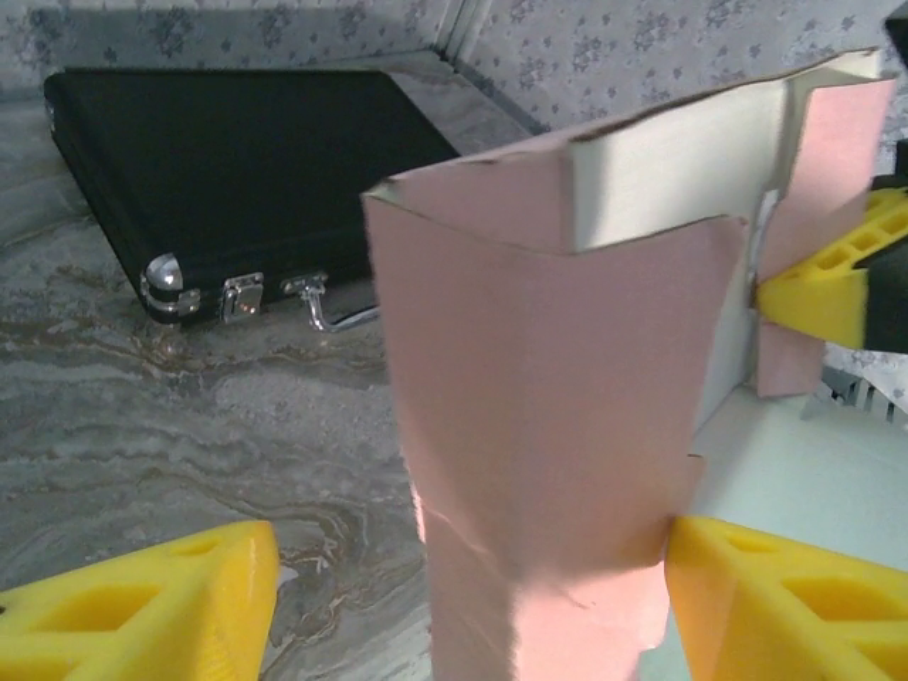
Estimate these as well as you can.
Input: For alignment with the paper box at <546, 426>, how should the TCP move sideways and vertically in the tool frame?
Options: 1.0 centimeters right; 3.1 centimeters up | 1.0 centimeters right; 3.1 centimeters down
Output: 1.0 centimeters right; 3.1 centimeters up
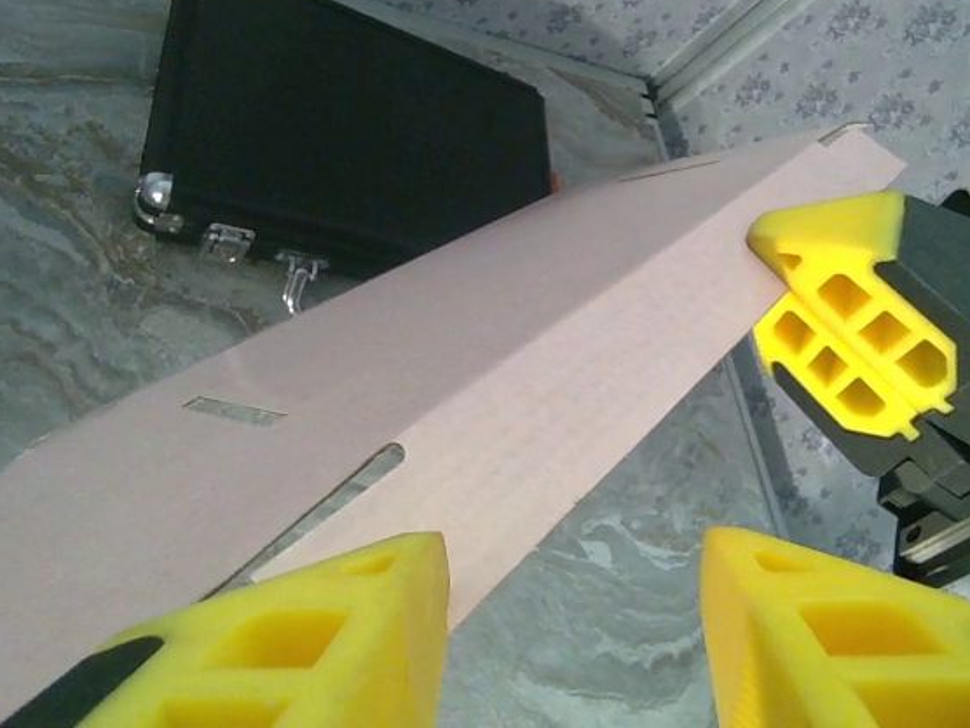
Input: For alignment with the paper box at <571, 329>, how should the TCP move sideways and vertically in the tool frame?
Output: 0.0 centimeters right; 0.6 centimeters up
